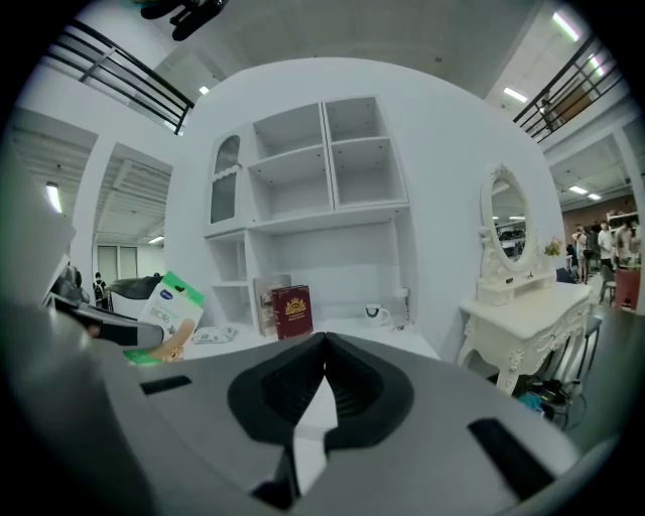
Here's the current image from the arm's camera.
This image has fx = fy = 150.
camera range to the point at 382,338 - 549 mm
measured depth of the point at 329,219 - 653 mm
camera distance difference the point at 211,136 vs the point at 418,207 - 288 mm
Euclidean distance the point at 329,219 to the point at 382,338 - 546 mm
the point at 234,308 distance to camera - 850 mm
